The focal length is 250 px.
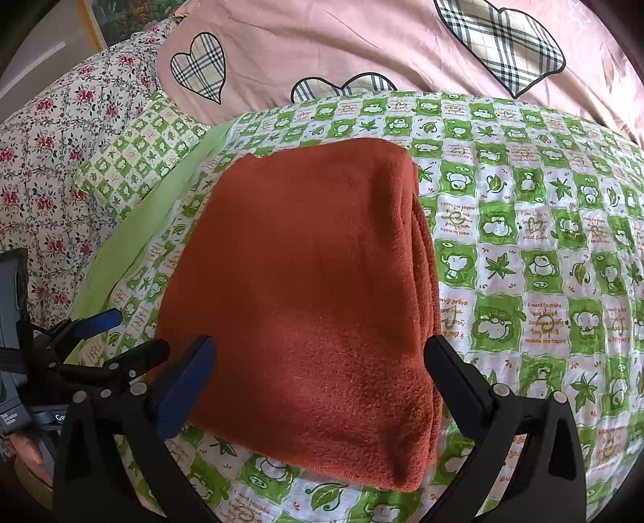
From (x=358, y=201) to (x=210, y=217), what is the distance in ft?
0.45

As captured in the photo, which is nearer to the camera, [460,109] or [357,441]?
[357,441]

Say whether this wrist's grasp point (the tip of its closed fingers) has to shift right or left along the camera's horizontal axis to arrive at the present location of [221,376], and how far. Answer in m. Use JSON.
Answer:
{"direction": "left", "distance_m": 0.063}

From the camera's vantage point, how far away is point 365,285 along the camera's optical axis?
0.459 feet

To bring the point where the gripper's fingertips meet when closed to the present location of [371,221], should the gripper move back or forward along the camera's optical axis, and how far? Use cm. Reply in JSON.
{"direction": "forward", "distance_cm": 3.2}

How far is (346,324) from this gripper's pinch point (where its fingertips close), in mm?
15

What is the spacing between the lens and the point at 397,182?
0.17m

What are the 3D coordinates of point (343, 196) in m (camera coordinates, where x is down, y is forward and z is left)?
(-0.055, 0.184, -0.017)

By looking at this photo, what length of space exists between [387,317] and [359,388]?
0.04 metres

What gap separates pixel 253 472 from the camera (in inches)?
4.83

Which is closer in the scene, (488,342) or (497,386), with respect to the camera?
(497,386)

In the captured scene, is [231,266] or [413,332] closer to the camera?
[413,332]

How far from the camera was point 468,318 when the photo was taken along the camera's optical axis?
0.15m

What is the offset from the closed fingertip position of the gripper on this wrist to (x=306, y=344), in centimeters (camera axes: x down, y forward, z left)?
(0.6, 0.5, 0.9)

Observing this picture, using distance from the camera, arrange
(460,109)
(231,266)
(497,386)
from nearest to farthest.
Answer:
1. (497,386)
2. (231,266)
3. (460,109)

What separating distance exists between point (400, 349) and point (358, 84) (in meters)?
0.41

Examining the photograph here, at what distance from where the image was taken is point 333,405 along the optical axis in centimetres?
11.6

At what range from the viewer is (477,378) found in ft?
0.23

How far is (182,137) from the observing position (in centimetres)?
48.6

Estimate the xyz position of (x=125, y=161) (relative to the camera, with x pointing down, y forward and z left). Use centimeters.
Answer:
(-25.6, 41.6, 47.1)

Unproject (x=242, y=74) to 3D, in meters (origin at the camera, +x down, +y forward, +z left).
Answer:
(-0.384, 0.360, 0.156)

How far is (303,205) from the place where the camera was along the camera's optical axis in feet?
0.63

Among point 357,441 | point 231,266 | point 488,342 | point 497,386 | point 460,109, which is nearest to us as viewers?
point 497,386

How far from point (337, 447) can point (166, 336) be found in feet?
0.46

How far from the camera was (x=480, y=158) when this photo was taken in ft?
0.68

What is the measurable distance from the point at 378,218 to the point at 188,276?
152mm

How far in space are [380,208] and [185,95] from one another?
622 millimetres
